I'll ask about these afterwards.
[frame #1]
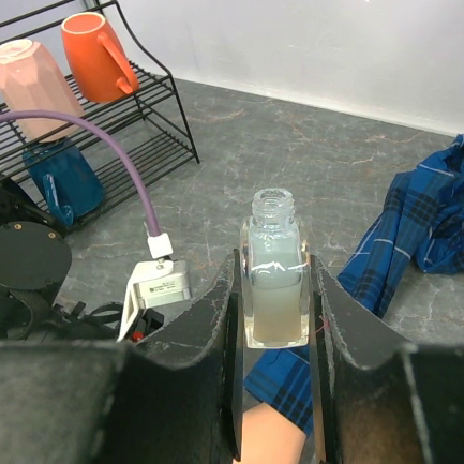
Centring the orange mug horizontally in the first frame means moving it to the right.
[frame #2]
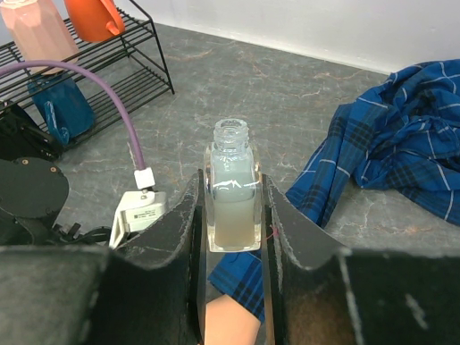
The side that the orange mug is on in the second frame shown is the left.
